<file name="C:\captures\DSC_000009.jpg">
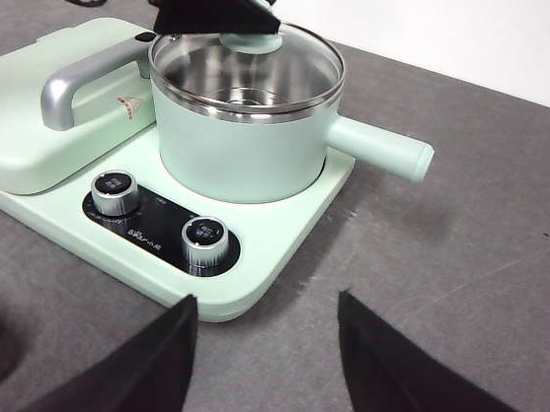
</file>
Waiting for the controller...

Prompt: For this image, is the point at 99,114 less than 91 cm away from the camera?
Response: yes

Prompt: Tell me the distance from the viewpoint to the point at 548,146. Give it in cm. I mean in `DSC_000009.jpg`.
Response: 58.5 cm

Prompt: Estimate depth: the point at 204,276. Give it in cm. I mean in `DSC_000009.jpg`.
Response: 30.7 cm

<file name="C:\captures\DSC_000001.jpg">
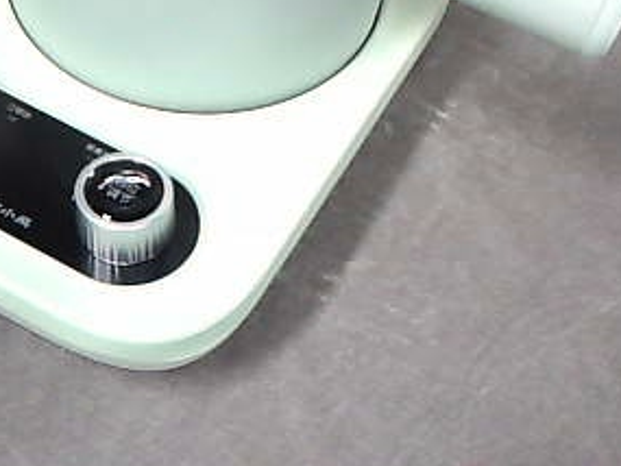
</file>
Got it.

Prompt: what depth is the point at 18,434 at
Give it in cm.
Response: 34.2 cm

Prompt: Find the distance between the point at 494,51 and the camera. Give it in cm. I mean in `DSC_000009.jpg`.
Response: 66.9 cm

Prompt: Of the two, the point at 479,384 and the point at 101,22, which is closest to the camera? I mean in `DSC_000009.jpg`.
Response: the point at 479,384

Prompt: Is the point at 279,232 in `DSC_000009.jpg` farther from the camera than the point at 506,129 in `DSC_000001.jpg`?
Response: no

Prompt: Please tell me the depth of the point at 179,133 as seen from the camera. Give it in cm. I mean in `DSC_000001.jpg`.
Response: 36.0 cm

